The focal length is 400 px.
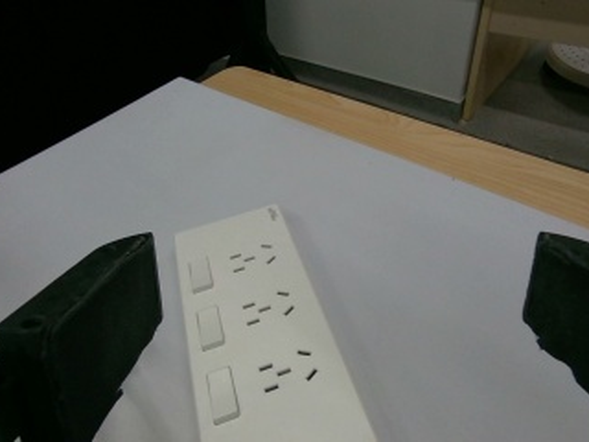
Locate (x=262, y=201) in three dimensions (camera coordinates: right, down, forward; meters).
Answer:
(-0.029, -0.017, 0.361)

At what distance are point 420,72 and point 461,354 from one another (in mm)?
1371

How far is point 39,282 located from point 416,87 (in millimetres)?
1416

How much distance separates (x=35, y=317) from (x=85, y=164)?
16.82 inches

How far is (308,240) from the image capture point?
1.058 feet

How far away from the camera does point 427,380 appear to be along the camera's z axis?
233 millimetres

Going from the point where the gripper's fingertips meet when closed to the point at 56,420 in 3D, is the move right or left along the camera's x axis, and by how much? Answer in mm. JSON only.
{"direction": "left", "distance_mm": 48}

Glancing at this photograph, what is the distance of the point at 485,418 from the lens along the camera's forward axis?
0.214 m

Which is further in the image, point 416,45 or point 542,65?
point 542,65

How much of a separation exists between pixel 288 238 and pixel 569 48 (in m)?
1.751

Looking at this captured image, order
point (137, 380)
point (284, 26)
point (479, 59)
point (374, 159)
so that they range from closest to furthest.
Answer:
point (137, 380) < point (374, 159) < point (479, 59) < point (284, 26)

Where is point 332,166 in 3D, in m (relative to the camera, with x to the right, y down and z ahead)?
(0.037, -0.052, 0.384)

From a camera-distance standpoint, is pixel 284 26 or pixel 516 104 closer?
pixel 516 104

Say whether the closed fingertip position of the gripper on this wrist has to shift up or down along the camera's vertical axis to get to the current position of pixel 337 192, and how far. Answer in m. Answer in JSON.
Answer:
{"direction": "up", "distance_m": 0.034}

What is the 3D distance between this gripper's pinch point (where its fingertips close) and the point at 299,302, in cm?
14.7

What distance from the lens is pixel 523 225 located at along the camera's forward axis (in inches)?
11.97

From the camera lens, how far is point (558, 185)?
356 mm

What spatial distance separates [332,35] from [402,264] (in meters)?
1.437

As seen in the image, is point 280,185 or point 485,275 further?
point 280,185

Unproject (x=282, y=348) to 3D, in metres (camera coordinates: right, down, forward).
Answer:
(-0.007, 0.074, 0.232)

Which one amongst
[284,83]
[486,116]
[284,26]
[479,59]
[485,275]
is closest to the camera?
[485,275]

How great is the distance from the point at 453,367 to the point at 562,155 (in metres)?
1.287

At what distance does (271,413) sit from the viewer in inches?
8.17

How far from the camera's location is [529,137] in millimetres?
1319

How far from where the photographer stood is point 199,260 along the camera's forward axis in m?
0.287

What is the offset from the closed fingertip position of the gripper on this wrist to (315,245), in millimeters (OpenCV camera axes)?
(5, 11, 205)

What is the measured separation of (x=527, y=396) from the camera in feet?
0.719
